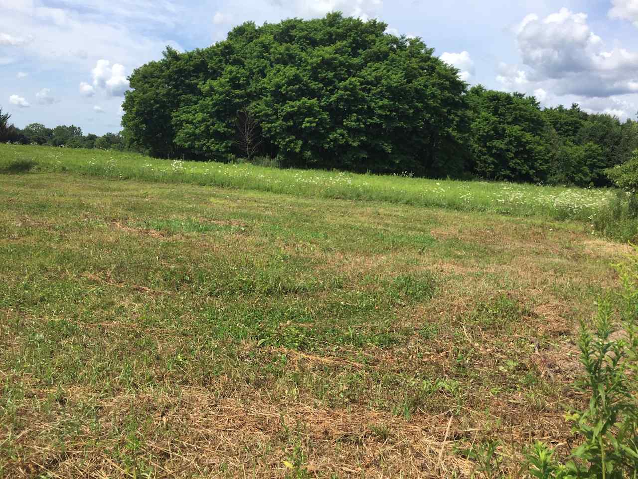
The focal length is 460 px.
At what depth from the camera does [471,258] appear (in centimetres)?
796

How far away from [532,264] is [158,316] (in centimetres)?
613

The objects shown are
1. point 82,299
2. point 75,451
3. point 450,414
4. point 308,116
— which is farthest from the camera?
point 308,116

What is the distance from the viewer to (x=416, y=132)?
39.4 meters

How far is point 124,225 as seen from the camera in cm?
916

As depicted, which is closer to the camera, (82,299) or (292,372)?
(292,372)

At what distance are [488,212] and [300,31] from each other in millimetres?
29284

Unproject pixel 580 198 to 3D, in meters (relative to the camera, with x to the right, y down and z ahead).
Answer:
(9.15, -1.42, 15.93)

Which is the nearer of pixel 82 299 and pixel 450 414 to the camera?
pixel 450 414

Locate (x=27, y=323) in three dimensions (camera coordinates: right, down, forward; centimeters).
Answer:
(-275, 79, 428)

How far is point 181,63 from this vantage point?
40.2 m

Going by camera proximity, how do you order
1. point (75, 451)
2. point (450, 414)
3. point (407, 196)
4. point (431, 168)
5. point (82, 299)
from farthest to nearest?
point (431, 168) > point (407, 196) > point (82, 299) > point (450, 414) > point (75, 451)

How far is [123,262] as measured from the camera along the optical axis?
6332 millimetres

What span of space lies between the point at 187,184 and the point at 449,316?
1606cm

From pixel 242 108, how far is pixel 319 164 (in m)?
8.02

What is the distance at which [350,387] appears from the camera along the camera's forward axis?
3506 mm

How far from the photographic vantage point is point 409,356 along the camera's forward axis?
4102mm

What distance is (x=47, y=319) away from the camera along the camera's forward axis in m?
4.40

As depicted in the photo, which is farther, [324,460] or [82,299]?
[82,299]

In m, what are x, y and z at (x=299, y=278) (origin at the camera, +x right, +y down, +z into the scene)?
(-0.26, 0.51, 6.07)

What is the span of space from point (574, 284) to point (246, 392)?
5343mm

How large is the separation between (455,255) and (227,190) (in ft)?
38.5

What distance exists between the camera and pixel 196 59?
132 feet
